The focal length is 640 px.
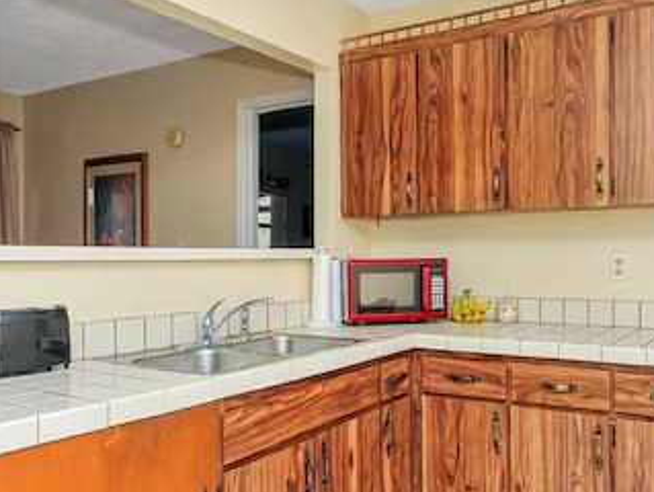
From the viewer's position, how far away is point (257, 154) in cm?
386

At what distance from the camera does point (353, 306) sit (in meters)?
2.75

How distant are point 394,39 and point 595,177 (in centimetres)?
124

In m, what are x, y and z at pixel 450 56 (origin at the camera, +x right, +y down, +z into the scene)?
(0.53, -0.79, 2.74)

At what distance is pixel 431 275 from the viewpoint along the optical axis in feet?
9.25

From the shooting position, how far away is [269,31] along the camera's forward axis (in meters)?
2.74

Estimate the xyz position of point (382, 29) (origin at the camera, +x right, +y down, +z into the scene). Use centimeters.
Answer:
(29, -105, 328)

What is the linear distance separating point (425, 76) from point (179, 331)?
4.83 ft

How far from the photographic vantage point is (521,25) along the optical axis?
8.36 ft

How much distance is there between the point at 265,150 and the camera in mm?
4541

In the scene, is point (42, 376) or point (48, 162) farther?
point (48, 162)

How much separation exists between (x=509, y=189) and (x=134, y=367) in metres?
1.56

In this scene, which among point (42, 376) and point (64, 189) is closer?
point (42, 376)

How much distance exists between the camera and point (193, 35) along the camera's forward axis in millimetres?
3613

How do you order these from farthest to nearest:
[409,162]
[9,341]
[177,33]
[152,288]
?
1. [177,33]
2. [409,162]
3. [152,288]
4. [9,341]

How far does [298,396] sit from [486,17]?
198 centimetres

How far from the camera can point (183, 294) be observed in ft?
7.93

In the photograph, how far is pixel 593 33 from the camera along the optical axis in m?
2.37

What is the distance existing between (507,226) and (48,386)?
2.01 meters

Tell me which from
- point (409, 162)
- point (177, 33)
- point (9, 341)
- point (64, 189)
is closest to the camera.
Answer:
point (9, 341)

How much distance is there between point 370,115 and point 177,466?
1.91 meters

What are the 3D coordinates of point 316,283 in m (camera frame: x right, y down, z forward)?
(-0.03, 0.17, 2.83)

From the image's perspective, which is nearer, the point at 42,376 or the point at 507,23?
the point at 42,376
